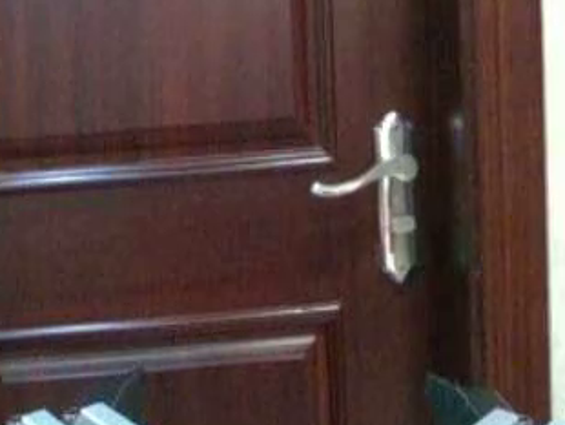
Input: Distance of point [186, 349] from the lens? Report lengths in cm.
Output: It's about 68.7 centimetres away.
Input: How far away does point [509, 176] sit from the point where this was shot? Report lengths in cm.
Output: Point [509, 176] sits about 58.6 centimetres away.
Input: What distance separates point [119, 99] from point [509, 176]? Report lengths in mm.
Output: About 419 millimetres, straight-line.
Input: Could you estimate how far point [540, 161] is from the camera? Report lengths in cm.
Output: It's 58.3 centimetres away.
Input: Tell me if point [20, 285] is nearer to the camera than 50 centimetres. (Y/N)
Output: N
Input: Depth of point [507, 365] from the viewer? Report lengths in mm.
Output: Around 596 millimetres.
